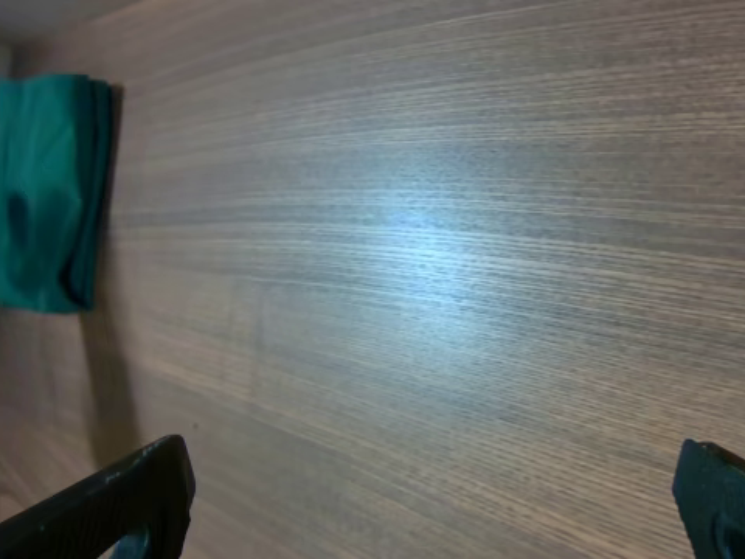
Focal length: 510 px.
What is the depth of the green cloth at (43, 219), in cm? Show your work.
Physical span ≈ 25.0 cm
Edge pixels: (34, 309), (58, 74)
Span in pixels = √((58 - 34)² + (309 - 74)²) = 236 px
Depth = focal length × physical span / span in pixels = 510 × 25.0 / 236 = 54.0 cm
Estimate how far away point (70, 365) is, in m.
0.55
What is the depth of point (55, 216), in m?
0.53
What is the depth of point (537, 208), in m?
0.27
